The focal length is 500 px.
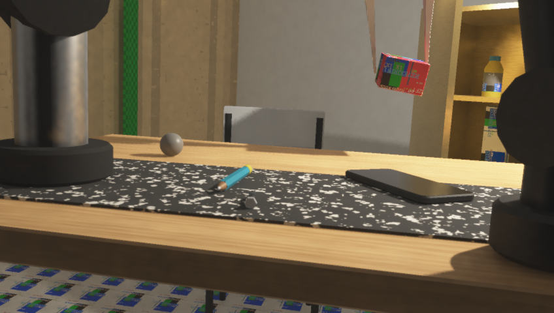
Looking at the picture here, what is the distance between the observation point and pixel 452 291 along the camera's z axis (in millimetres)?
295

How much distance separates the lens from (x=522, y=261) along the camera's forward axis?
314 mm

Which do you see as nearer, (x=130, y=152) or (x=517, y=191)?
(x=517, y=191)

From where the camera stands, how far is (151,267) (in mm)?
333

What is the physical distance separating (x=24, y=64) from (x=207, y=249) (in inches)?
11.16

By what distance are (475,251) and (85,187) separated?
1.140 ft

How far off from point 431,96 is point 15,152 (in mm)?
968

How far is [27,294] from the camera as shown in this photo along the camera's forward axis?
215.3 centimetres

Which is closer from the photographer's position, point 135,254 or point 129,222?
point 135,254

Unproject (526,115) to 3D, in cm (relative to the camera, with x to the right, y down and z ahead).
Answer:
(15.7, -2.6, 31.5)

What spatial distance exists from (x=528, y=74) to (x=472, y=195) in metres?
0.20

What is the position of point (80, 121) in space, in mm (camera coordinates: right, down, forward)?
(-198, -35, 502)

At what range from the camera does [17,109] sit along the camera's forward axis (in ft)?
1.58

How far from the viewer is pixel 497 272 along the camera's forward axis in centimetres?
30.9

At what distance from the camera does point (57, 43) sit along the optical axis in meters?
0.47

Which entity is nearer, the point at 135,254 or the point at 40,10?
the point at 135,254

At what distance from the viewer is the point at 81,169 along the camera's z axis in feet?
1.58
